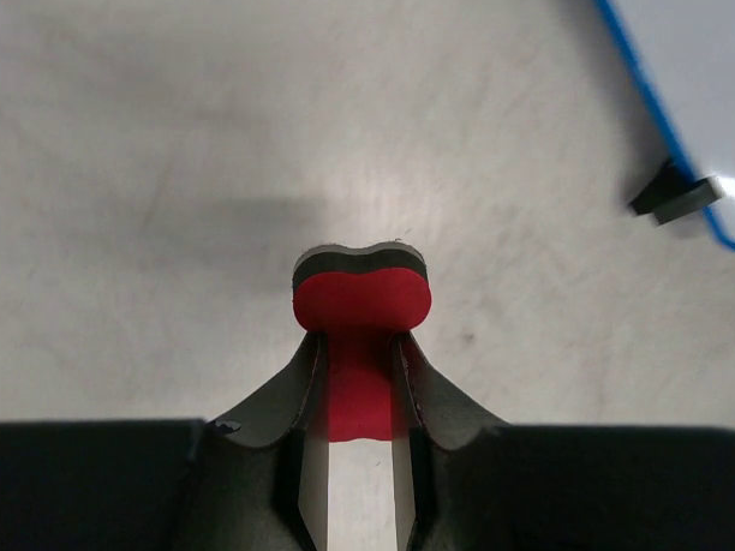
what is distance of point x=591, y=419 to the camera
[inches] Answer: ~11.6 in
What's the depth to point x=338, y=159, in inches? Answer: ~8.7 in
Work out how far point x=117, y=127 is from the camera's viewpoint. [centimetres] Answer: ~19.5 cm
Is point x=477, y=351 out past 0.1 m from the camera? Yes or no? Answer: yes
